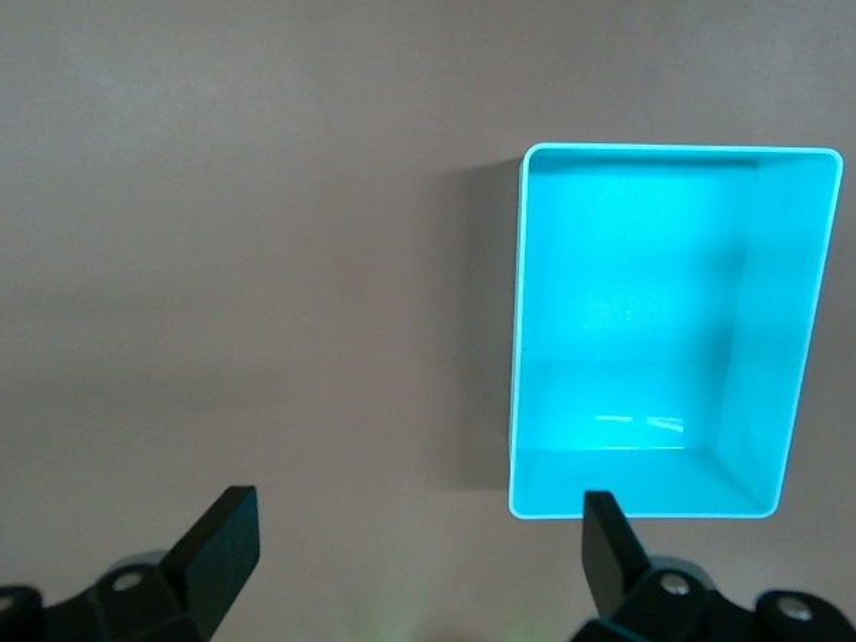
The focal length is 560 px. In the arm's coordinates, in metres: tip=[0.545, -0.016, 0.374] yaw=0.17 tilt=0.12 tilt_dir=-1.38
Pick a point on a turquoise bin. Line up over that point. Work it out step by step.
Turquoise bin: pixel (670, 261)
Spot straight below the gripper: (445, 269)
Offset right in the image ~ 0.215 m
Offset up in the image ~ 0.005 m
Image right, in the arm's axes = (cos(yaw), sin(yaw)) = (cos(0.17), sin(0.17)) = (0.986, 0.169)
Image up, in the arm's axes = (-sin(yaw), cos(yaw)) = (-0.169, 0.986)
Move = offset right * image right + offset up * image up = 0.215 * (0.986, 0.169) + 0.005 * (-0.169, 0.986) = (0.211, 0.041) m
New position = tip + move = (0.545, -0.016) + (0.211, 0.041) = (0.756, 0.025) m
Length of the move = sqrt(0.211**2 + 0.041**2) = 0.215 m
Already lined up (within 0.02 m)? 0.215 >= 0.02, so no
